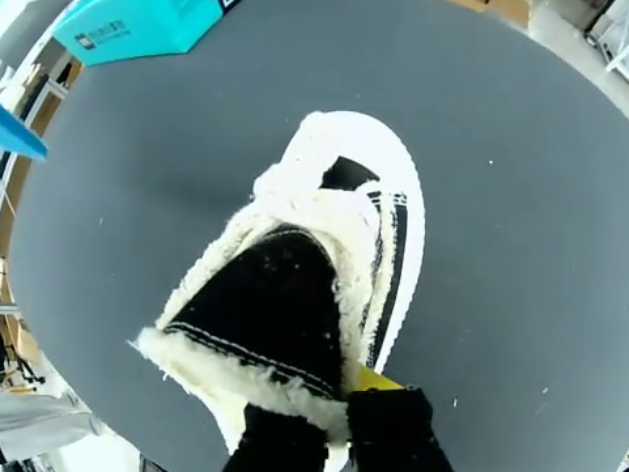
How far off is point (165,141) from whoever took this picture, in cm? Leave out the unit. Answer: 24.5
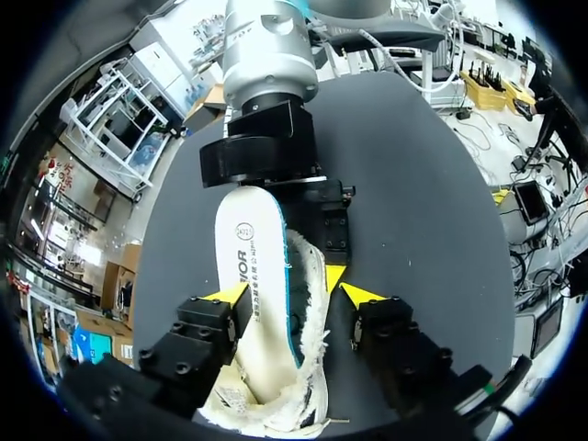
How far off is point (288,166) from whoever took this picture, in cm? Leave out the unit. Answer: 12.8
